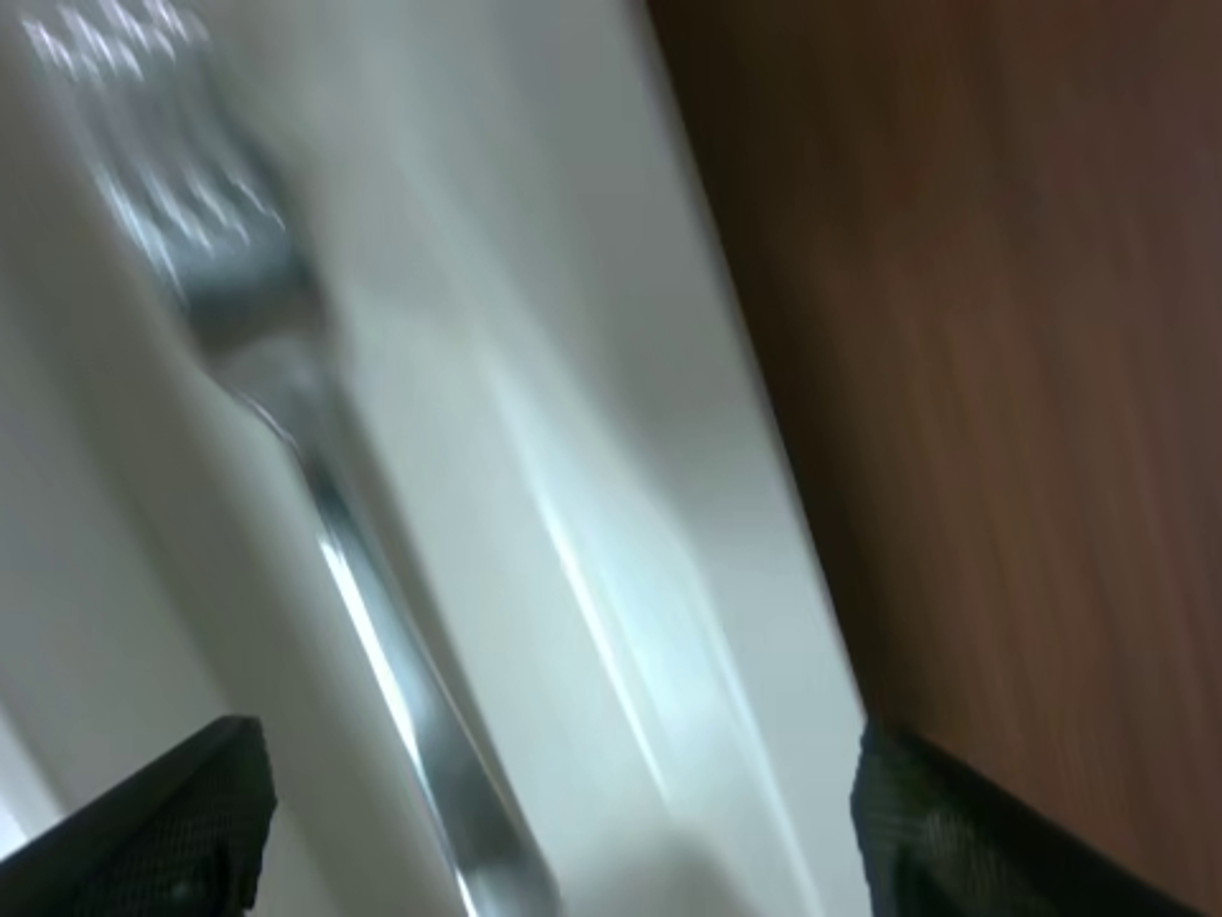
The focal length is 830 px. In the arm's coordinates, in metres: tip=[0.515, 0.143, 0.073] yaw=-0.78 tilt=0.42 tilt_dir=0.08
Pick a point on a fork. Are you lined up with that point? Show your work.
Fork: at (327, 485)
Spot straight below the gripper: (450, 587)
Error right in the image ≈ -0.023 m
Error up in the image ≈ 0.022 m
Image right, in the arm's axes = (cos(yaw), sin(yaw)) = (cos(-0.78), sin(-0.78)) = (0.711, -0.703)
Image up, in the arm's axes = (-sin(yaw), cos(yaw)) = (0.703, 0.711)
Move = error right · image right + error up · image up = -0.023 · (0.711, -0.703) + 0.022 · (0.703, 0.711) = (-0.001, 0.032) m
New position = tip + move = (0.515, 0.143) + (-0.001, 0.032) = (0.514, 0.175) m
Distance to move = √((-0.001)² + 0.032²) = 0.032 m
Lined up (within 0.02 m)? 0.032 ≥ 0.02, so no
